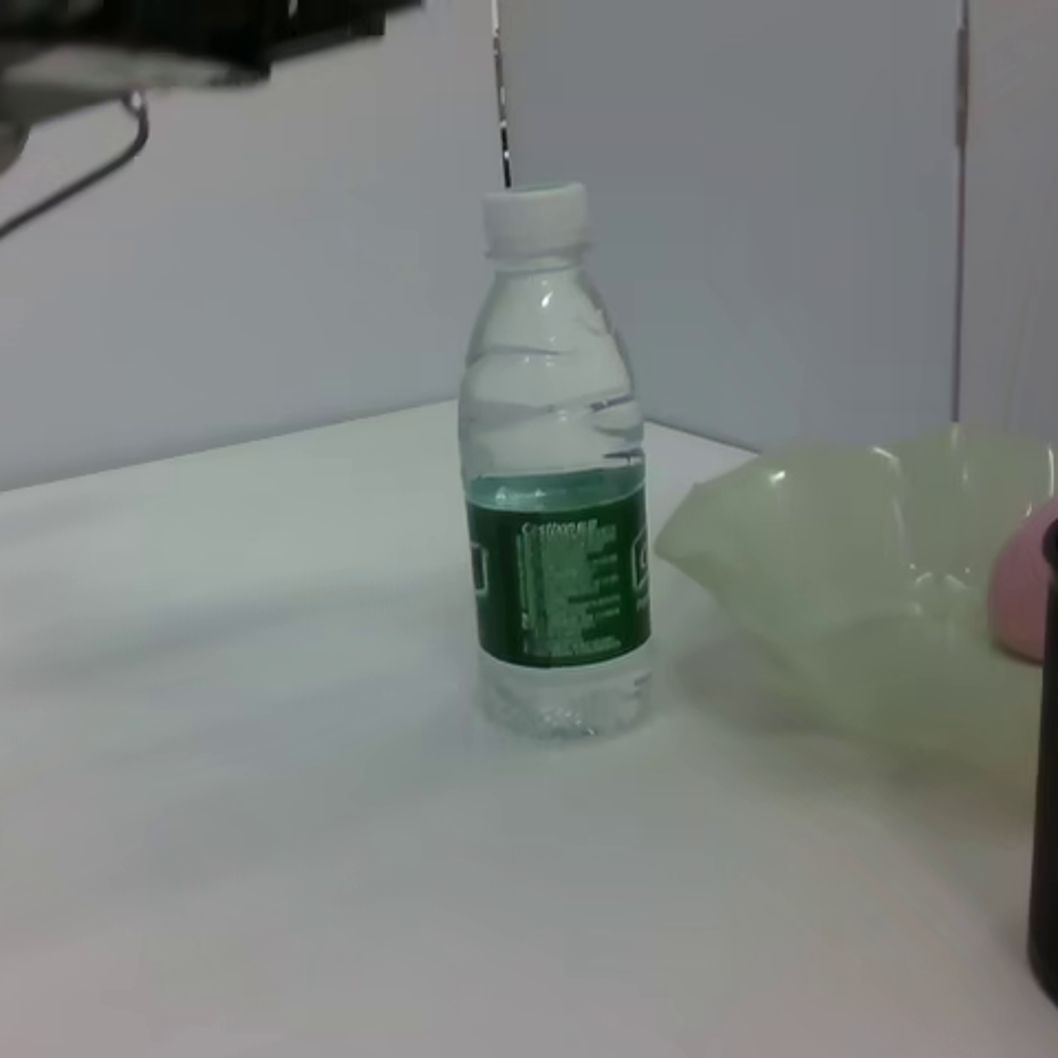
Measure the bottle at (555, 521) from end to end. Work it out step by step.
Real size ≈ 17.7 cm
Edges: (540, 189), (566, 737)
Apparent size = √((566 − 540)² + (737 − 189)²) = 549 px
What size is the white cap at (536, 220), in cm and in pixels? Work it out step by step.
Real size ≈ 3.1 cm
Edges: (485, 224), (586, 218)
Apparent size = √((586 − 485)² + (224 − 218)²) = 101 px
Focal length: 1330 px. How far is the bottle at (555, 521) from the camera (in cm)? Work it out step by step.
Depth = focal length × real size / apparent size = 1330 × 17.7 / 549 = 42.9 cm
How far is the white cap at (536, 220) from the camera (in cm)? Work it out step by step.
Depth = focal length × real size / apparent size = 1330 × 3.1 / 101 = 40.8 cm
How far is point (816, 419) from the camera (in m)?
0.692
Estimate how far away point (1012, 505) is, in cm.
52.2
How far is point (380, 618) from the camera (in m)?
0.568
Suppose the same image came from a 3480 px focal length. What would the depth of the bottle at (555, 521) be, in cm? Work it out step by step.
Depth = focal length × real size / apparent size = 3480 × 17.7 / 549 = 112.2 cm
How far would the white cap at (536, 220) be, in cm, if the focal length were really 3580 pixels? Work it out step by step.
Depth = focal length × real size / apparent size = 3580 × 3.1 / 101 = 109.9 cm
